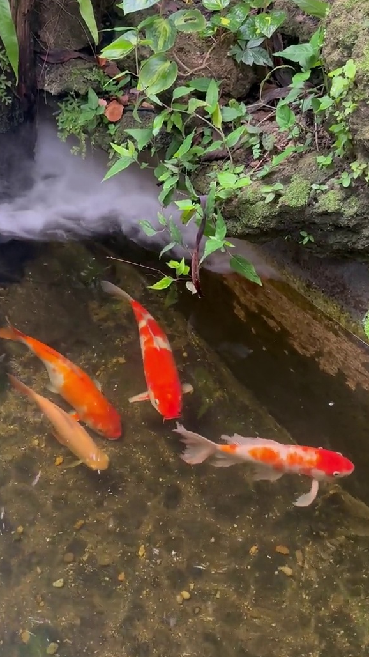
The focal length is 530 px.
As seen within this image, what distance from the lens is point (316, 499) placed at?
305 cm

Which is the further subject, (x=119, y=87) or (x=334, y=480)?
(x=119, y=87)

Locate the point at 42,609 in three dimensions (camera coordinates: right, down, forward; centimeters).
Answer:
(-72, 143, 265)

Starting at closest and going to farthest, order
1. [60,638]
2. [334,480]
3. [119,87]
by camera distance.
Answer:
1. [60,638]
2. [334,480]
3. [119,87]

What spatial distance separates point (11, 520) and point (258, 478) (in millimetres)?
1419

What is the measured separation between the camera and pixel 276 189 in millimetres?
3074

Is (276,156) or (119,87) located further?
(119,87)

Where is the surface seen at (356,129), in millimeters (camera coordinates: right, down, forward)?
(847, -979, 2705)

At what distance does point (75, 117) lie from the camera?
12.6 feet

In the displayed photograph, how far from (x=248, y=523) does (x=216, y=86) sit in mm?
2471

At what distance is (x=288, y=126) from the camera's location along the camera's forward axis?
3.10 metres

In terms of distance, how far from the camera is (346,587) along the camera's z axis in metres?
2.79

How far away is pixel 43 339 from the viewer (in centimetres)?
363

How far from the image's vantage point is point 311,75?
3.23 meters

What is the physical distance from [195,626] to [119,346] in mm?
1769

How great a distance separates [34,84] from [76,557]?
10.8 feet

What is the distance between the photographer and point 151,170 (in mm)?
4432

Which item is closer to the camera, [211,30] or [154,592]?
[154,592]

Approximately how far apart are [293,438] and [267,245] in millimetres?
1464

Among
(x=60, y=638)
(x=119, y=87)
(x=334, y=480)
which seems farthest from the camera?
(x=119, y=87)

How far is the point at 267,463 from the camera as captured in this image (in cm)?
301

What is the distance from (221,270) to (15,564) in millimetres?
2444

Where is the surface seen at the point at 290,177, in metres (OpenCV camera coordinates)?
(0.60, -0.86, 3.12)
